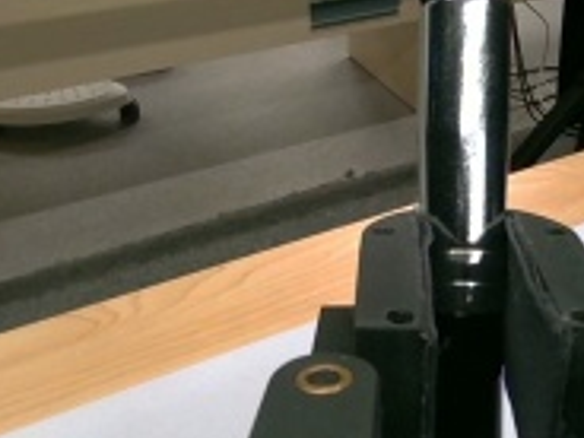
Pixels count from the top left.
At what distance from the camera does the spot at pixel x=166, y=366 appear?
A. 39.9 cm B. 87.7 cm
A. 39.9 cm
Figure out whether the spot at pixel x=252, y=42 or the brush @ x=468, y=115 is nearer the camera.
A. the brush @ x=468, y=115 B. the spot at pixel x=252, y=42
A. the brush @ x=468, y=115
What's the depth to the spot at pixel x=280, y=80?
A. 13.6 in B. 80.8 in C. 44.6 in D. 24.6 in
B. 80.8 in
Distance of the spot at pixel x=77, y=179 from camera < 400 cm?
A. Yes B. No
A. Yes
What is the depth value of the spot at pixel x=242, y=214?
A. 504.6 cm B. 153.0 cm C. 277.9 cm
B. 153.0 cm
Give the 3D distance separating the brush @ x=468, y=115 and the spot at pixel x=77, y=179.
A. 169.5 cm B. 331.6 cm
A. 169.5 cm
